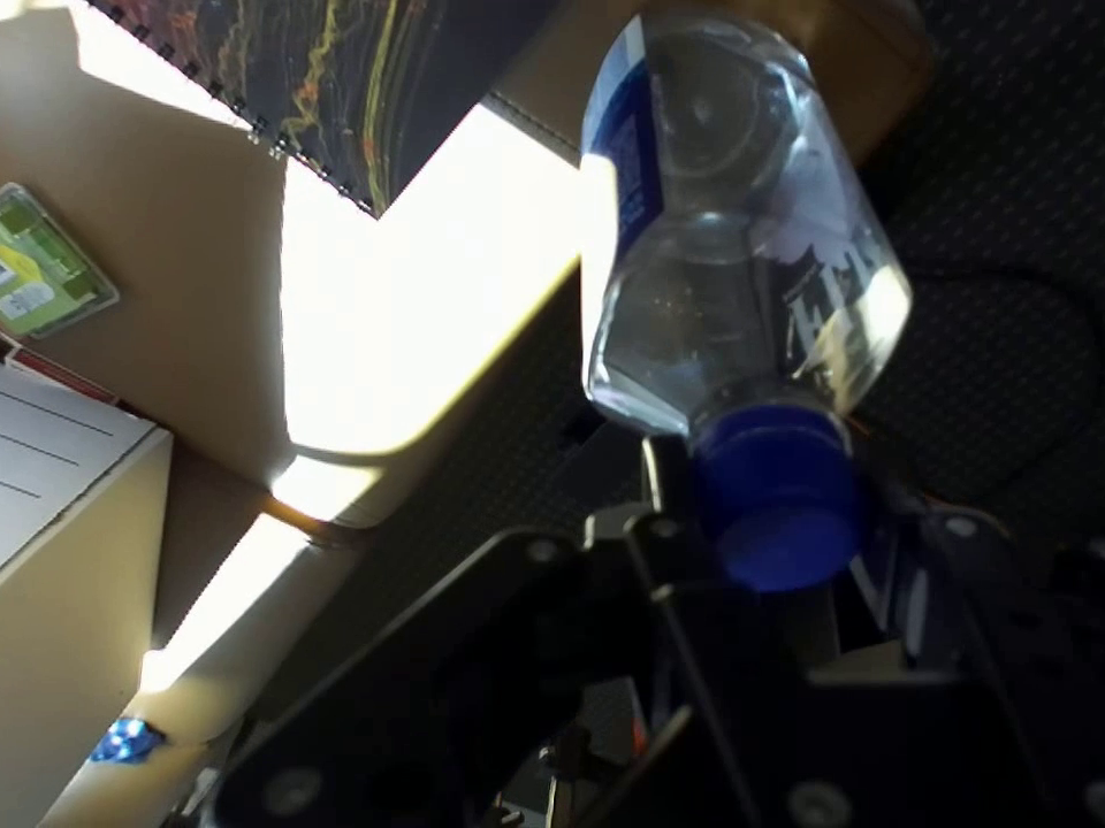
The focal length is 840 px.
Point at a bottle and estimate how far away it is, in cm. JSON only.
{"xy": [747, 294], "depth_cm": 17.7}
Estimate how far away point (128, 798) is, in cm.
124.2
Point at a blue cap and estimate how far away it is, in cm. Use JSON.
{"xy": [783, 510], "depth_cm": 14.7}
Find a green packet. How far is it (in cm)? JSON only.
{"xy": [21, 271], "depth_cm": 60.4}
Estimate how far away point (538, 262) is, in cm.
60.0
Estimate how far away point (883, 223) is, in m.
1.05
